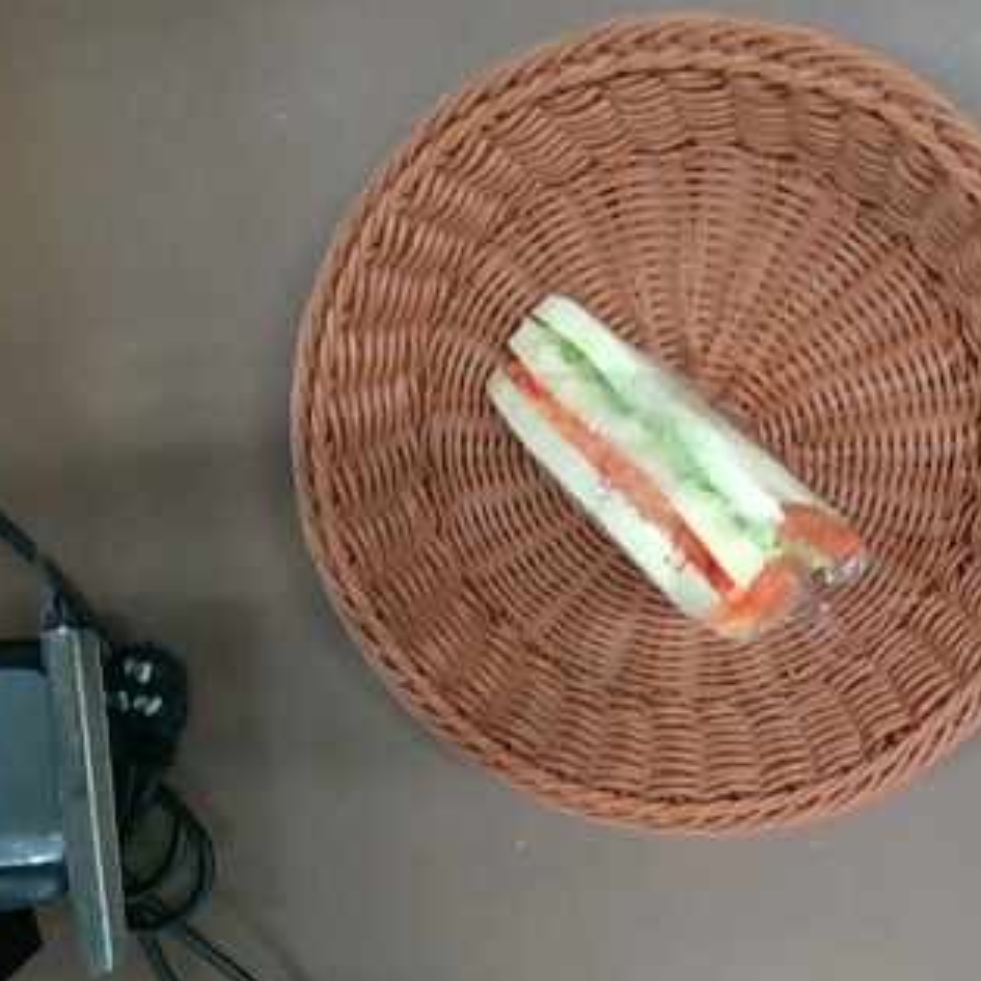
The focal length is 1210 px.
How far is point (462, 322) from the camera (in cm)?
46.2
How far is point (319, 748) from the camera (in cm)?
54.1
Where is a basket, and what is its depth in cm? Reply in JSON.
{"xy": [412, 596], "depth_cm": 48.0}
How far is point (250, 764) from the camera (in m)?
0.547
